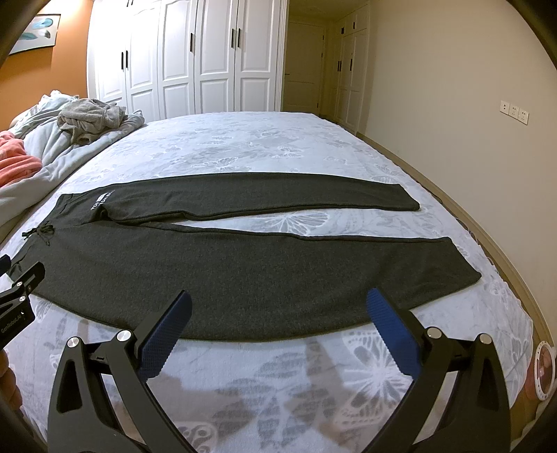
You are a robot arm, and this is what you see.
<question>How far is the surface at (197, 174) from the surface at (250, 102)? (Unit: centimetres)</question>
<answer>184.1 cm.</answer>
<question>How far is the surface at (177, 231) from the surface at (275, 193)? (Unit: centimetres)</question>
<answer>19.6 cm.</answer>
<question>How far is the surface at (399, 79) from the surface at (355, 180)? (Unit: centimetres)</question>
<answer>224.0 cm.</answer>
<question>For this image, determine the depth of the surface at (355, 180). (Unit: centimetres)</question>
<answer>47.9 cm.</answer>
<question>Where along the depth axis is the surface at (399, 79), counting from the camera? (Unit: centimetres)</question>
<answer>166.5 cm.</answer>
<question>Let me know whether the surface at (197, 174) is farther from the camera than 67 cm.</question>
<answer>No.</answer>
